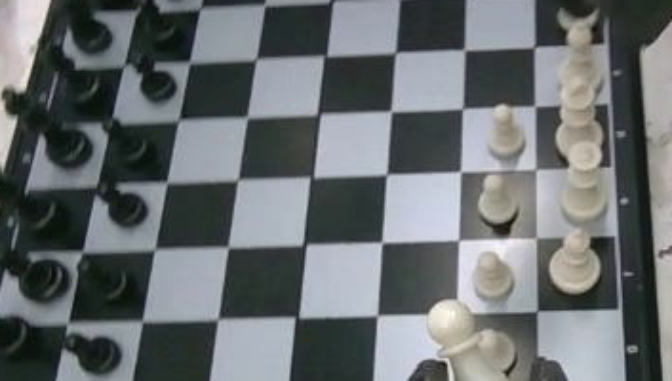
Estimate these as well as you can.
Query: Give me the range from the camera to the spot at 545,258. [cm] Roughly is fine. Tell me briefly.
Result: Close to 32 centimetres.
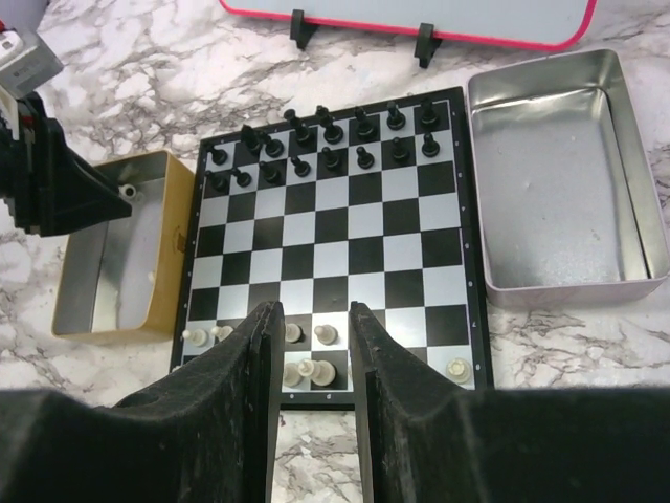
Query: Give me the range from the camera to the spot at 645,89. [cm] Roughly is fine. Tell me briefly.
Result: Close to 38 centimetres.
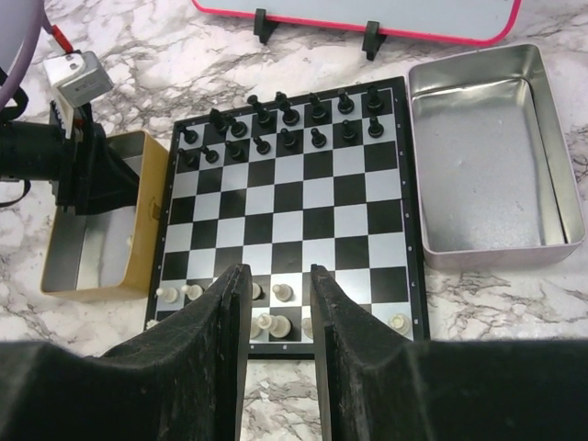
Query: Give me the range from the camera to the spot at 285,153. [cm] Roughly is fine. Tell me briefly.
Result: Close to 43 centimetres.
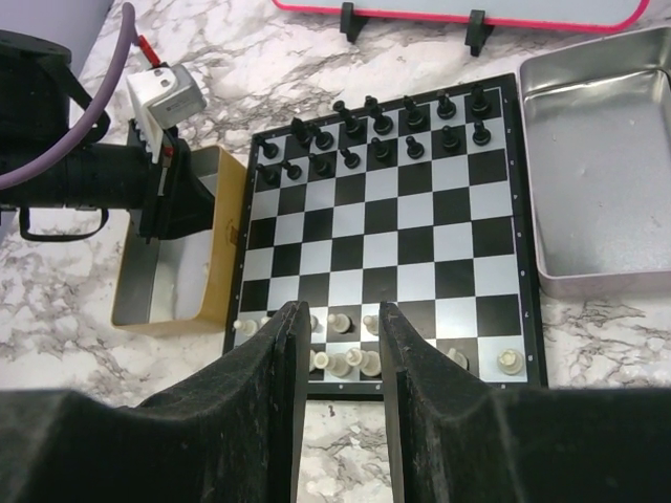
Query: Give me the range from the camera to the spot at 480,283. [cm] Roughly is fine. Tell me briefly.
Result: Close to 35 centimetres.
